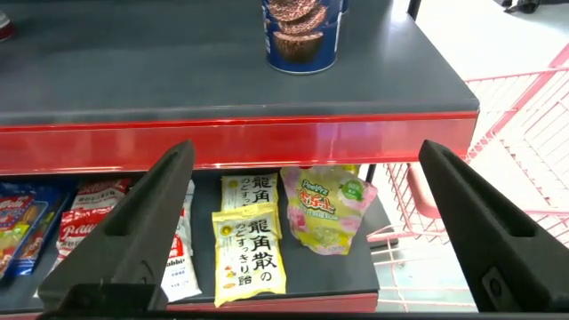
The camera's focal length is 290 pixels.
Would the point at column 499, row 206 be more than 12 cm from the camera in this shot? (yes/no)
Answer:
no
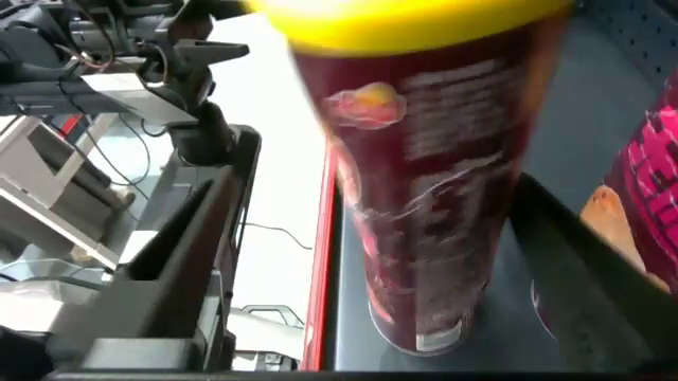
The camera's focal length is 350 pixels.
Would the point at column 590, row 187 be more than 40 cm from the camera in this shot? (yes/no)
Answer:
no
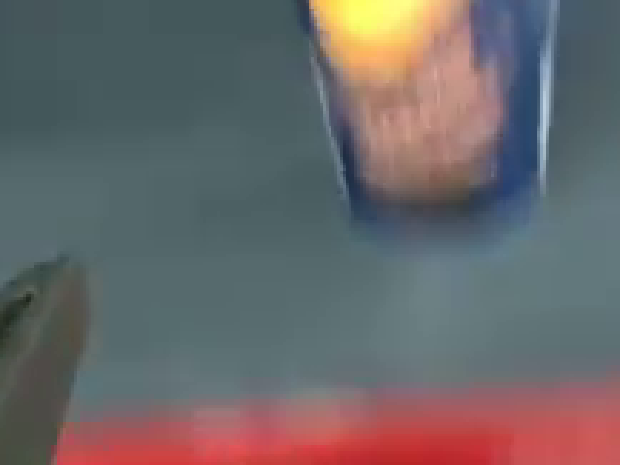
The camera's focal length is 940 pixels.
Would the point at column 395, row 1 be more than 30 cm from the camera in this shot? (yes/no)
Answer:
no
